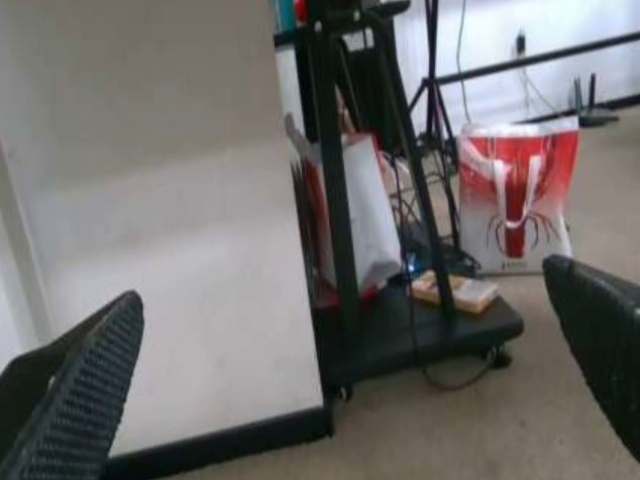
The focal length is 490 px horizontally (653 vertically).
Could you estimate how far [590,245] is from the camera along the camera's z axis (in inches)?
57.23

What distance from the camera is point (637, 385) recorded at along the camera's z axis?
0.284ft

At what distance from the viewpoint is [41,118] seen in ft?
2.50

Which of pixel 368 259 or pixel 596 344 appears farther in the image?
pixel 368 259

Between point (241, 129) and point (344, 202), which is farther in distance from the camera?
point (344, 202)

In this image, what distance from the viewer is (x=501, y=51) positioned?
2926 mm

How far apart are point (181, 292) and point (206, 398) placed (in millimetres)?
160

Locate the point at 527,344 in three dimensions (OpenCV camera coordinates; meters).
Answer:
(0.449, 0.170, 1.074)

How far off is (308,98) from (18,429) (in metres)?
1.05

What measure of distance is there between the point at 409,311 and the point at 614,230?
809mm

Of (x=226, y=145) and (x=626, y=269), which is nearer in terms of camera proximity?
(x=226, y=145)

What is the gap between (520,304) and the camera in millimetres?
1227

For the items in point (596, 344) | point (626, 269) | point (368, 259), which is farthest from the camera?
point (626, 269)

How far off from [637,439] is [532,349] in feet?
3.47

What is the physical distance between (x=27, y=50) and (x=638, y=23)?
10.868 ft

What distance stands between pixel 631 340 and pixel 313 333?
0.81 metres

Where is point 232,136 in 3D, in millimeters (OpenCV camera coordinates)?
(-141, -125, 805)

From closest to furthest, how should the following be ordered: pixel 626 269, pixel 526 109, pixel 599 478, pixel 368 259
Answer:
1. pixel 599 478
2. pixel 368 259
3. pixel 626 269
4. pixel 526 109

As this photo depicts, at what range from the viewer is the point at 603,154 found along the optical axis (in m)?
2.26

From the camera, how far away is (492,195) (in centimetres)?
132.6

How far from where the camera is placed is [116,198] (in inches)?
31.54

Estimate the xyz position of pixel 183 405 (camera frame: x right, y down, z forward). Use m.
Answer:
(-0.249, 0.229, 0.891)

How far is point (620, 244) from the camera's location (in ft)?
4.69
